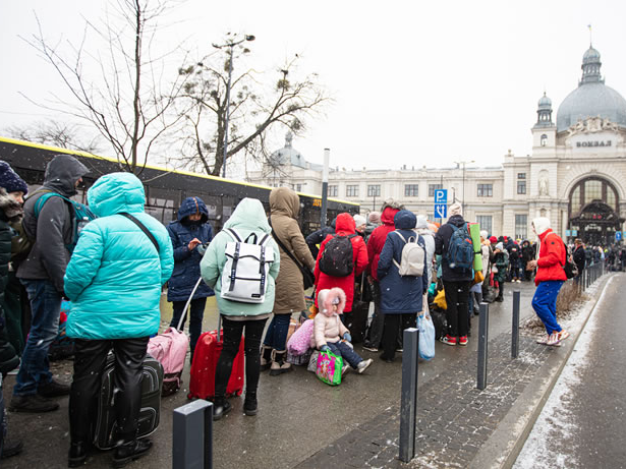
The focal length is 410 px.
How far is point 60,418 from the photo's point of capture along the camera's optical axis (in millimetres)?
3475

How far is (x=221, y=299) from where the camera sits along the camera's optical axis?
3441 mm

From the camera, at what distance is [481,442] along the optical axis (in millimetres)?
3272

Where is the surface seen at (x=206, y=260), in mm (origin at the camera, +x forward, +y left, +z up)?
(3538, 927, -230)

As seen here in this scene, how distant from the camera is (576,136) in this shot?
62571 mm

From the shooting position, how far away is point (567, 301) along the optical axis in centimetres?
989

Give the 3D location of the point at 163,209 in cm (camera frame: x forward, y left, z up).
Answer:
(1114, 408, 69)

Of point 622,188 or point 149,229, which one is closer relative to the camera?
point 149,229

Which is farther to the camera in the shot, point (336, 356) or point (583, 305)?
point (583, 305)

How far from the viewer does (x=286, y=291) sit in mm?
4571

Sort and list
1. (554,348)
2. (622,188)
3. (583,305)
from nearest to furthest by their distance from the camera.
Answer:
(554,348)
(583,305)
(622,188)

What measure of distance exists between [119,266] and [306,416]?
2073 mm

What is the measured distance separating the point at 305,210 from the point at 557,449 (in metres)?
14.0

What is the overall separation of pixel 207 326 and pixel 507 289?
11618 millimetres

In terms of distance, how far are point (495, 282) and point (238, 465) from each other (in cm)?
1035

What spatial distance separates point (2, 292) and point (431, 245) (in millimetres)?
5055

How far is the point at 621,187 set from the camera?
194ft

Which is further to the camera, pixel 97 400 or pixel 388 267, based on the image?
pixel 388 267

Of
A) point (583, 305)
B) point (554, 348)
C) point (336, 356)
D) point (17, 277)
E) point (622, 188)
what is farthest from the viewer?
point (622, 188)

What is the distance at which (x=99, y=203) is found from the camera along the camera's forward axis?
9.77 ft

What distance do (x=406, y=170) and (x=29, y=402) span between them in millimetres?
74361

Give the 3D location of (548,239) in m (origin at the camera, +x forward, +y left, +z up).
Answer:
(6.27, -3.65, -0.08)

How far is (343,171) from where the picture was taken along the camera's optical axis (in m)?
77.1
